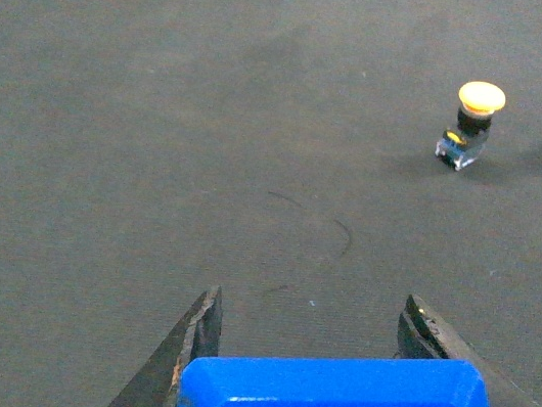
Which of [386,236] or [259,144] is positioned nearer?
[386,236]

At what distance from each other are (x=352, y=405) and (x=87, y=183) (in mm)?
415

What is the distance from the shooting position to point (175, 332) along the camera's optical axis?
7.9 cm

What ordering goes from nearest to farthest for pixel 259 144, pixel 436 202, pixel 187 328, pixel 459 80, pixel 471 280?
pixel 187 328 < pixel 471 280 < pixel 436 202 < pixel 259 144 < pixel 459 80

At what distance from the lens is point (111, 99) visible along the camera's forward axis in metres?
0.526

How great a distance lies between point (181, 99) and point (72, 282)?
0.272 metres

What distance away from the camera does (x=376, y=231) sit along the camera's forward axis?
36.5 centimetres

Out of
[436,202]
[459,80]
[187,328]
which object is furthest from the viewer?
[459,80]

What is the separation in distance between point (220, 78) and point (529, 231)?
0.402 m

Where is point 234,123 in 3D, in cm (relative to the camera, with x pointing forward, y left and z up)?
(48.4, 4.2, 9.3)

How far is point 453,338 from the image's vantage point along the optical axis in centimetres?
7.9

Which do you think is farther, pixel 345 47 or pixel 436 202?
pixel 345 47

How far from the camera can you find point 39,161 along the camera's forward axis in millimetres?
446

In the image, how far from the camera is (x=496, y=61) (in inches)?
22.72

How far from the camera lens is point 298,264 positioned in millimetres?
343

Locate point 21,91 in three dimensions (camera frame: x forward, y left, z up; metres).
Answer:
(0.543, 0.322, 0.145)

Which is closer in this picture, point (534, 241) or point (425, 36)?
point (534, 241)

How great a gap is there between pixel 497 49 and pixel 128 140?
529mm

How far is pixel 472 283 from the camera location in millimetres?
326

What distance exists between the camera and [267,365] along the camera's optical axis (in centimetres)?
6.3

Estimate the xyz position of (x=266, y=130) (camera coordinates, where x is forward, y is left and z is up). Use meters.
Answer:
(0.472, 0.005, 0.082)

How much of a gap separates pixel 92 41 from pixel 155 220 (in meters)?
0.402

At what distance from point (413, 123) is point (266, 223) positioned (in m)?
0.224
